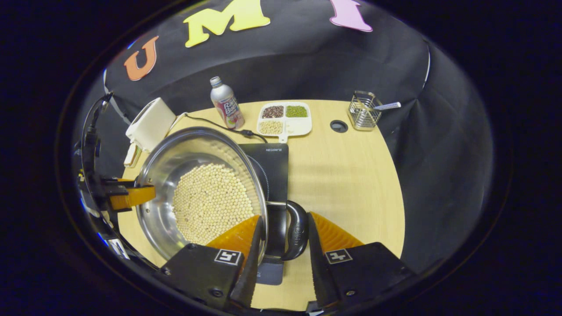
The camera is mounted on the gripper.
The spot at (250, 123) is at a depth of 0.424 metres.
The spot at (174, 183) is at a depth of 0.209 metres.
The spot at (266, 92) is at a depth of 0.528 metres.
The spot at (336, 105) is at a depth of 0.426 metres.
